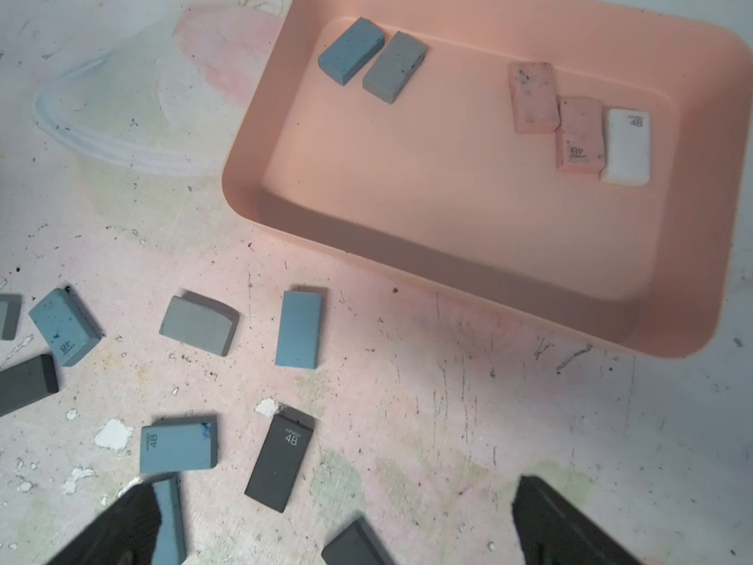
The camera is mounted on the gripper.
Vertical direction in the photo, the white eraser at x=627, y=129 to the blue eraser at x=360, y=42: up.
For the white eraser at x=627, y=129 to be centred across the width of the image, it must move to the left.
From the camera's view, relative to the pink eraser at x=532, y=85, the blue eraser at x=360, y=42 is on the left.
